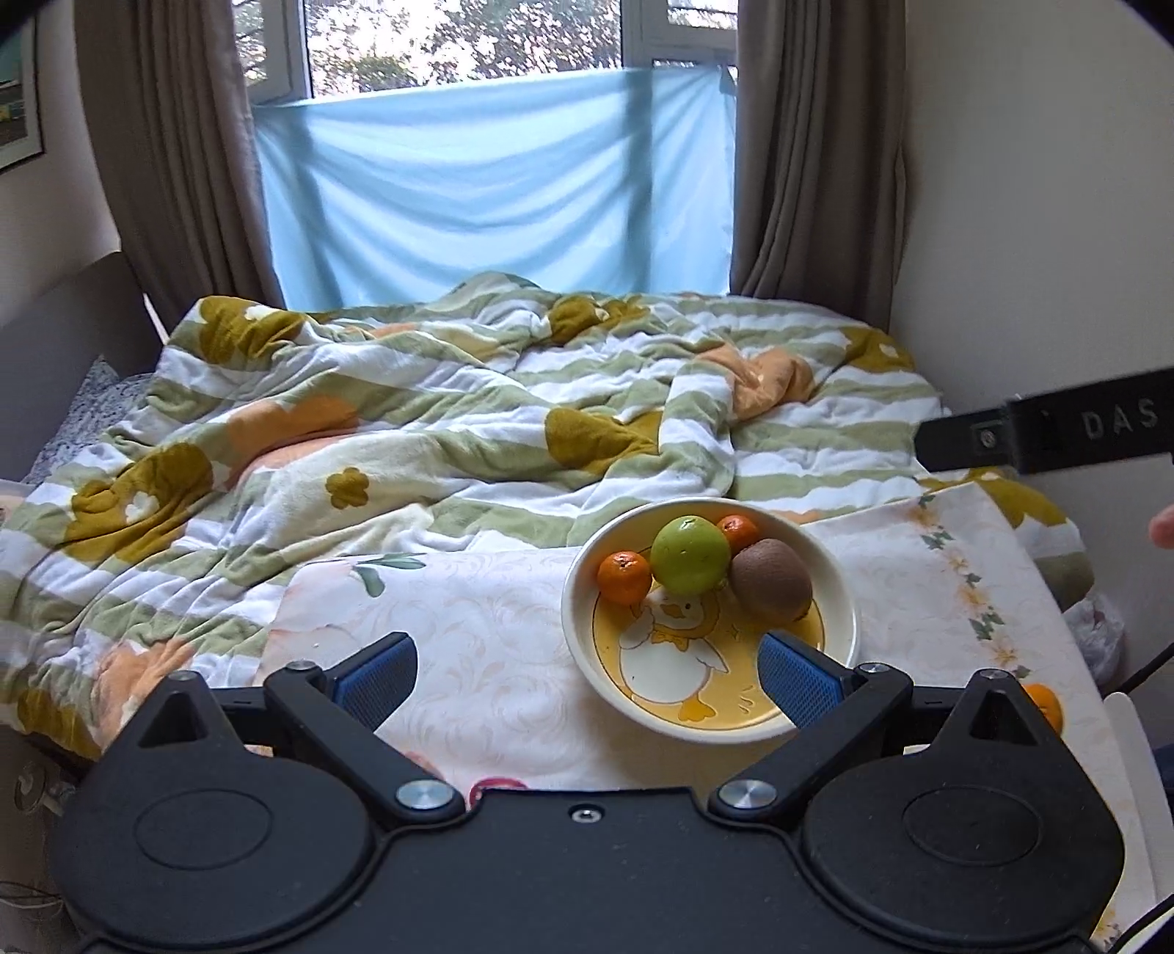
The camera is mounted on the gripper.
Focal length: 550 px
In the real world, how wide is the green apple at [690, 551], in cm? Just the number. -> 5.1
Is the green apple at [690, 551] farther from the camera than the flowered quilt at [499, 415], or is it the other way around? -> flowered quilt
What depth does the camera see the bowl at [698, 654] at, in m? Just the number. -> 0.338
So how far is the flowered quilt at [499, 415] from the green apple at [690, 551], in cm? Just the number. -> 52.4
